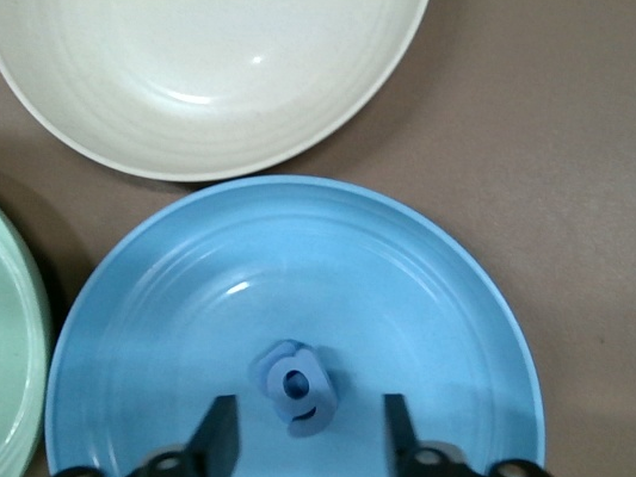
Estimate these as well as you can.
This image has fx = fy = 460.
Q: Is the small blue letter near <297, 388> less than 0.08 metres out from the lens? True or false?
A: False
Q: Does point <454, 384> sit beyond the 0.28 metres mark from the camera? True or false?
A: False
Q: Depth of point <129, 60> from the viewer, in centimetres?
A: Roughly 21.8 centimetres
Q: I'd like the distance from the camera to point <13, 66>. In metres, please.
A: Roughly 0.202 metres
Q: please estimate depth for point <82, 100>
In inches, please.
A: Roughly 8.3 inches
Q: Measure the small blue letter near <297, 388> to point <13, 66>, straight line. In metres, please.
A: Roughly 0.182 metres
